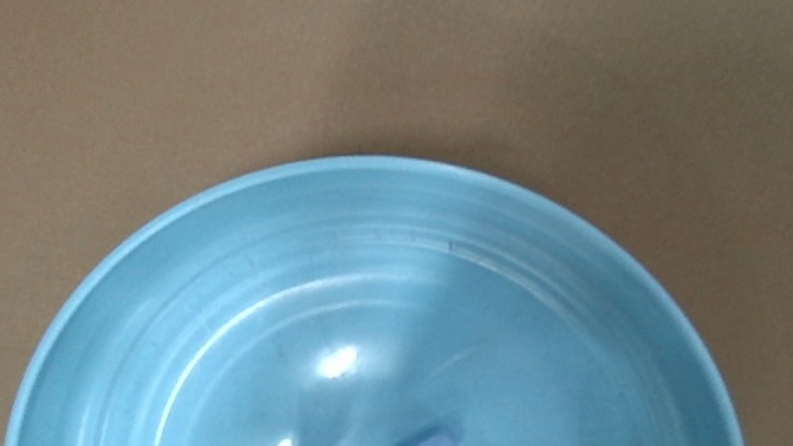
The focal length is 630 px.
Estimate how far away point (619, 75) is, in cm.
17.3
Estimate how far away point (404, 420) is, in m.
0.185
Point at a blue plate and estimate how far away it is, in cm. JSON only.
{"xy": [318, 313], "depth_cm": 18.1}
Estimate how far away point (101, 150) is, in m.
0.181
